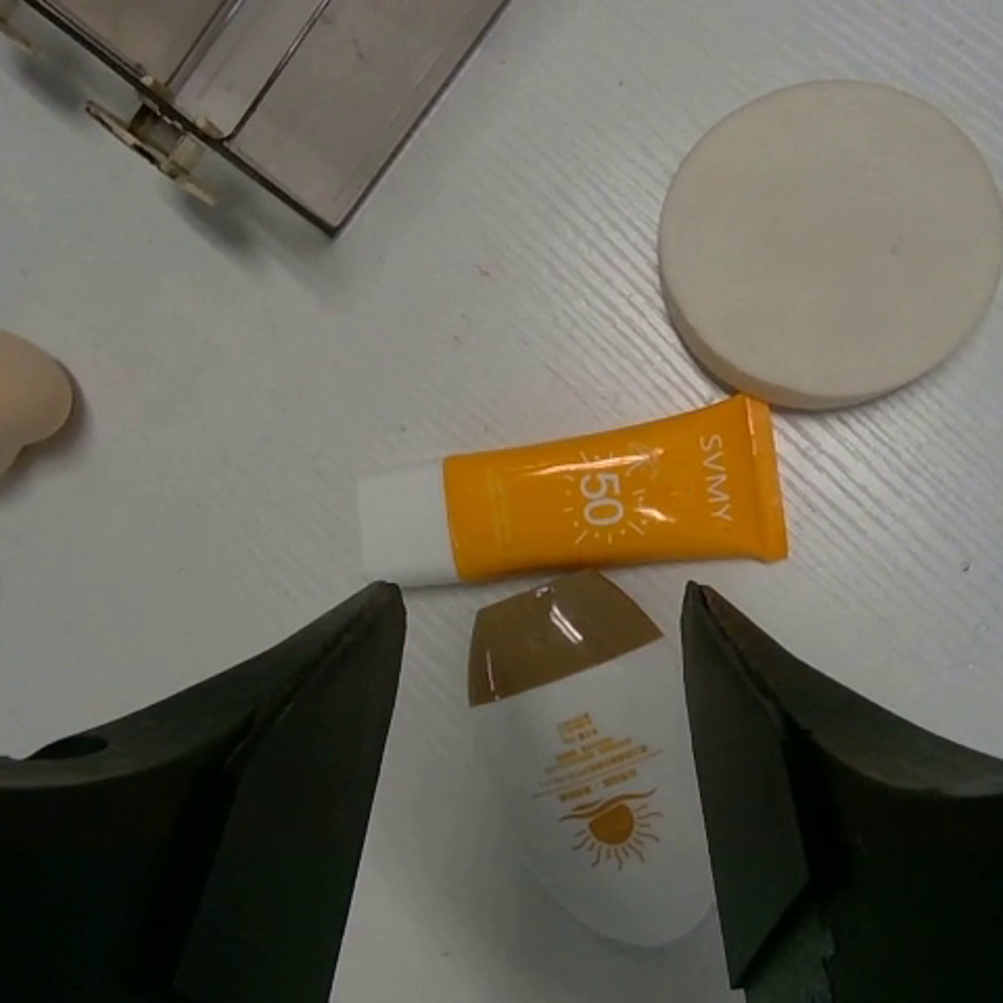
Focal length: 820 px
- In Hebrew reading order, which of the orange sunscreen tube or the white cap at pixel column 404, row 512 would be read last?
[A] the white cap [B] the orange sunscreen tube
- [A] the white cap
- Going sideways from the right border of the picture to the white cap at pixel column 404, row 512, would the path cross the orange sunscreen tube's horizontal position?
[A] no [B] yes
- [B] yes
